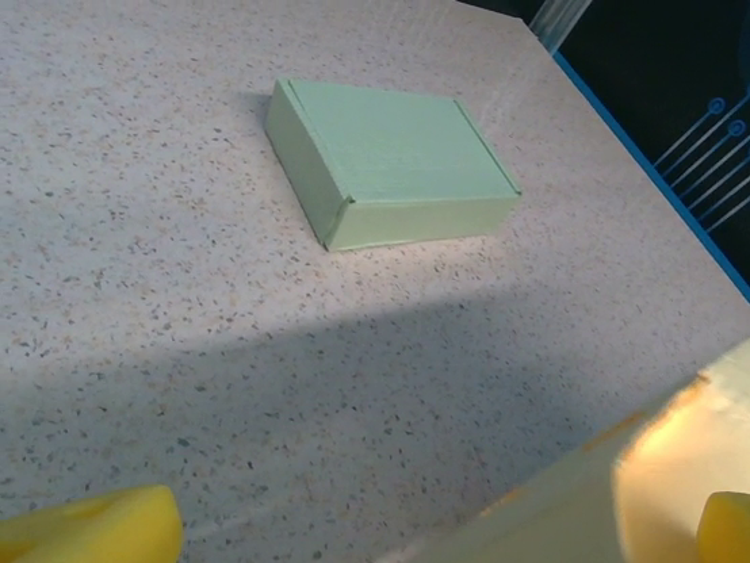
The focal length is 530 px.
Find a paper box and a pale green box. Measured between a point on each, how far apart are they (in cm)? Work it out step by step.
Paper box: pixel (582, 560), depth: about 7.8 cm
Pale green box: pixel (386, 168), depth: about 32.5 cm
Offset across the image: about 14.0 cm
Depth offset = 32.5 - 7.8 = 24.7 cm
Straight-line distance = sqrt(offset across the image^2 + depth offset^2) = sqrt(14.0^2 + 24.7^2) = 28.4 cm
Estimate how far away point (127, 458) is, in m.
0.210
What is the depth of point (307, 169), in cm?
31.7
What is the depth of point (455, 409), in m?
0.302
